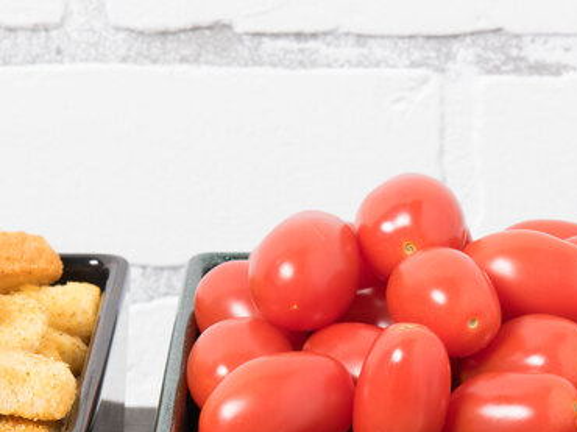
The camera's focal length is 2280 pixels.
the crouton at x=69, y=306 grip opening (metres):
0.016
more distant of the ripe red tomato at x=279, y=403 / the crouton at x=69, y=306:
crouton
